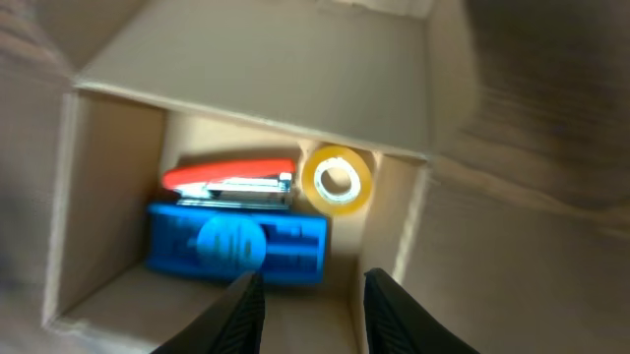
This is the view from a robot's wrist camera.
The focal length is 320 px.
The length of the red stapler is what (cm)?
10.0
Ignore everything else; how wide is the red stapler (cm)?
3.6
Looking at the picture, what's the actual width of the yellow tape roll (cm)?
5.6
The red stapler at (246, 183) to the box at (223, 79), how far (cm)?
9.6
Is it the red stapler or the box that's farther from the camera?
red stapler
